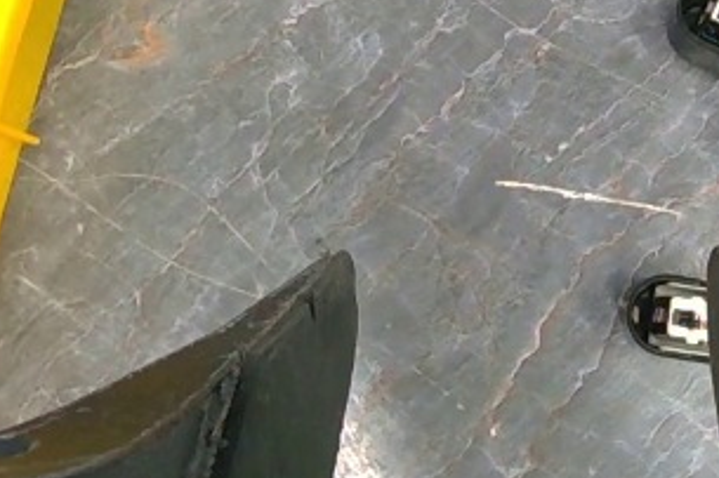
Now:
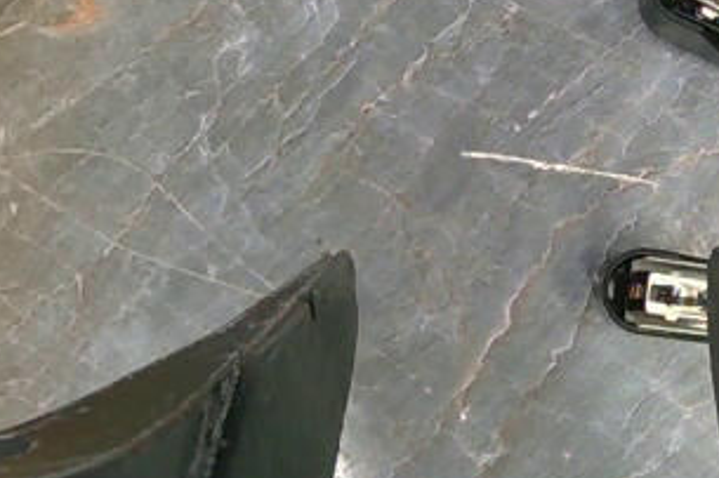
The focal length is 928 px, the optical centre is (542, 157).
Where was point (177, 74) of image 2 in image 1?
[232, 105]
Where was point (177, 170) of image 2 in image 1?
[230, 195]
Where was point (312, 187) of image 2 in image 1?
[355, 212]
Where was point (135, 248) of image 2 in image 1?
[190, 267]
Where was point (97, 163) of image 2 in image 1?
[157, 187]
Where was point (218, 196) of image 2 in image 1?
[267, 219]
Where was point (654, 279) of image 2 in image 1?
[676, 303]
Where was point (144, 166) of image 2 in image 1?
[200, 190]
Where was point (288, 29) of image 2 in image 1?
[335, 64]
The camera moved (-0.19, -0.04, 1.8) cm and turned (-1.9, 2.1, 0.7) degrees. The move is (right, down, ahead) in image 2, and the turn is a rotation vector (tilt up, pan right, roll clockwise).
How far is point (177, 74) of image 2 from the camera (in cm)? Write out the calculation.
Match in image 1: (232, 105)
Lens distortion: small
Without the rotation = (232, 105) rotated by (1.9, -2.1, -0.7) degrees = (192, 77)
Parallax in x = 192 - 177 = 15 px
Pixels from centre = 192 - 542 = -350 px
Depth = (focal length * move right - pixels from centre * move ahead) / parallax = (928 * (-0.19) - (-350) * 1.8) / 15 = (-176.32 - (-630)) / 15 = 453.68 / 15 = 30.2 cm
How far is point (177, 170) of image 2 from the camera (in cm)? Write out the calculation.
Match in image 1: (230, 195)
Lens distortion: small
Without the rotation = (230, 195) rotated by (1.9, -2.1, -0.7) degrees = (192, 169)
Parallax in x = 192 - 177 = 15 px
Pixels from centre = 192 - 542 = -350 px
Depth = (focal length * move right - pixels from centre * move ahead) / parallax = (928 * (-0.19) - (-350) * 1.8) / 15 = (-176.32 - (-630)) / 15 = 453.68 / 15 = 30.2 cm
